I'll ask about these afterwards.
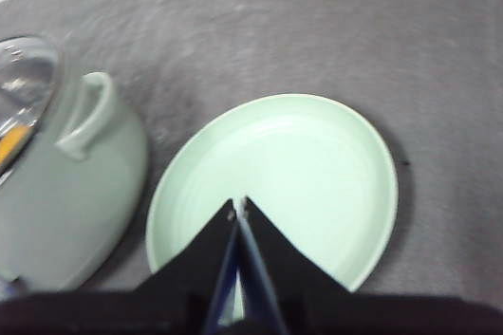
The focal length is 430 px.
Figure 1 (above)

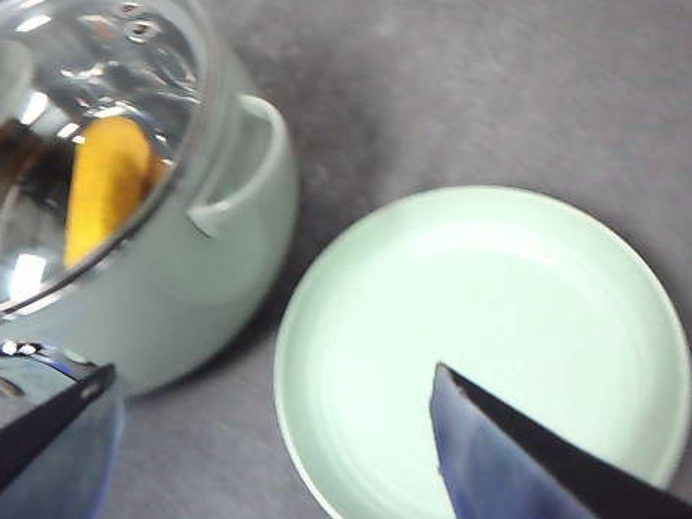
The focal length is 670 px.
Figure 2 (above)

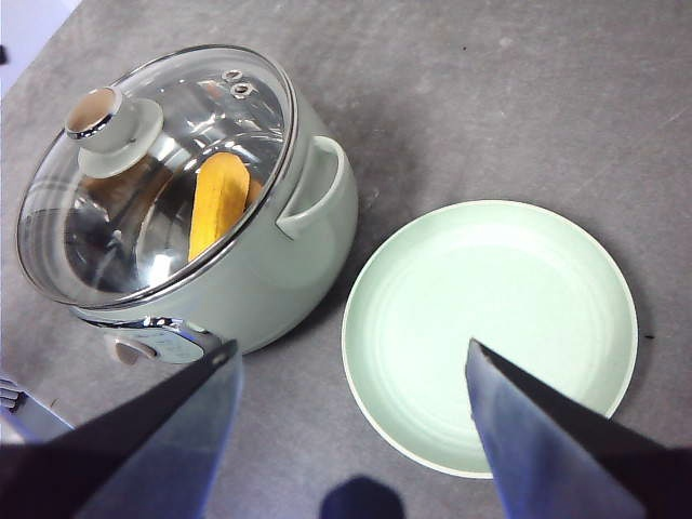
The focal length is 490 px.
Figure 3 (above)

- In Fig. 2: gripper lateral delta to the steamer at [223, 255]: 1 inch left
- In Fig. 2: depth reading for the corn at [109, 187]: 16 inches
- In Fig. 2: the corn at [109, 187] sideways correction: 4 inches left
